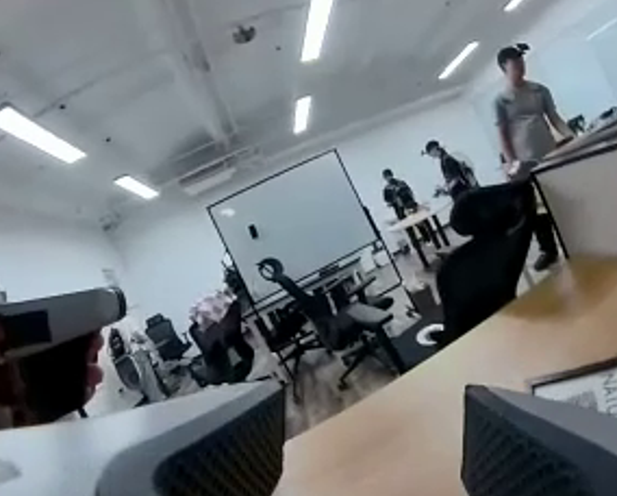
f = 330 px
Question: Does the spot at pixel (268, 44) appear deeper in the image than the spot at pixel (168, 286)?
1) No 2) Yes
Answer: 1) No

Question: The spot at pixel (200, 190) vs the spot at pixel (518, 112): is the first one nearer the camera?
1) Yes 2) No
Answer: 2) No

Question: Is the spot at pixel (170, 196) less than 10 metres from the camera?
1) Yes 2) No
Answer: 1) Yes

